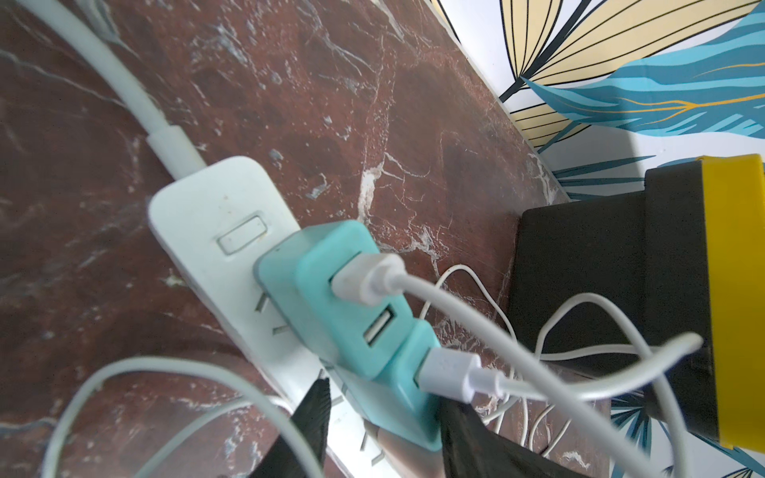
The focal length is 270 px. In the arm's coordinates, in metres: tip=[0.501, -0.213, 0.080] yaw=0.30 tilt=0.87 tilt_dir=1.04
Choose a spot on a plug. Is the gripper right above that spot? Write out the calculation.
Plug: at (354, 334)
Spot straight below the gripper: (381, 389)
Error right in the image ≈ -0.019 m
Error up in the image ≈ 0.023 m
Image right, in the arm's axes = (cos(yaw), sin(yaw)) = (cos(0.30), sin(0.30)) = (0.955, 0.296)
Image up, in the arm's axes = (-sin(yaw), cos(yaw)) = (-0.296, 0.955)
Move = error right · image right + error up · image up = -0.019 · (0.955, 0.296) + 0.023 · (-0.296, 0.955) = (-0.025, 0.016) m
Target = tip + move = (0.501, -0.213) + (-0.025, 0.016) = (0.476, -0.197) m
Length of the move = √((-0.025)² + 0.016²) = 0.030 m
Lined up (within 0.02 m)? 0.030 ≥ 0.02, so no
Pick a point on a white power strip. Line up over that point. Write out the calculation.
White power strip: at (219, 216)
Spot straight below the gripper: (381, 389)
Error right in the image ≈ -0.046 m
Error up in the image ≈ 0.056 m
Image right, in the arm's axes = (cos(yaw), sin(yaw)) = (cos(0.30), sin(0.30)) = (0.955, 0.296)
Image up, in the arm's axes = (-sin(yaw), cos(yaw)) = (-0.296, 0.955)
Move = error right · image right + error up · image up = -0.046 · (0.955, 0.296) + 0.056 · (-0.296, 0.955) = (-0.061, 0.040) m
Target = tip + move = (0.501, -0.213) + (-0.061, 0.040) = (0.440, -0.173) m
Length of the move = √((-0.061)² + 0.040²) = 0.073 m
Already lined up (within 0.02 m)? 0.073 ≥ 0.02, so no
